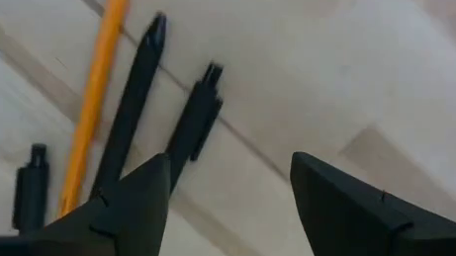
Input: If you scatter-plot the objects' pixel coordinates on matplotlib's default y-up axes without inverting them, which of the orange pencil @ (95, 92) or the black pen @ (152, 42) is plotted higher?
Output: The orange pencil
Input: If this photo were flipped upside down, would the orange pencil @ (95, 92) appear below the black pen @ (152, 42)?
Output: No
